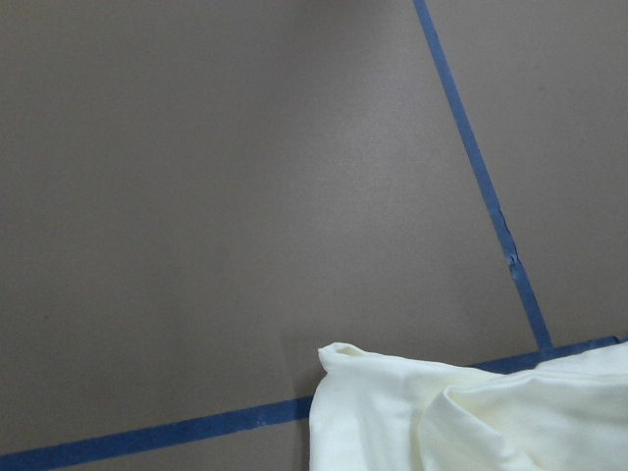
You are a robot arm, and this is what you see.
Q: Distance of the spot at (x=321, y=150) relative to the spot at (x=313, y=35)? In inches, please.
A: Somewhere around 3.7in.
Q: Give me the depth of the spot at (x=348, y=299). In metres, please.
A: The spot at (x=348, y=299) sits about 0.255m away.
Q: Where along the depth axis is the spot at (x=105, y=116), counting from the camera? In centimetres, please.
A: It's 27.4cm away.
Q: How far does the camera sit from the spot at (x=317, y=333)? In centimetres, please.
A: I'd say 24.4cm.
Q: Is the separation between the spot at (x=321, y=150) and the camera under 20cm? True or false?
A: False
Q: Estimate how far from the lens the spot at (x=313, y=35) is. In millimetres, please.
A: About 323mm.
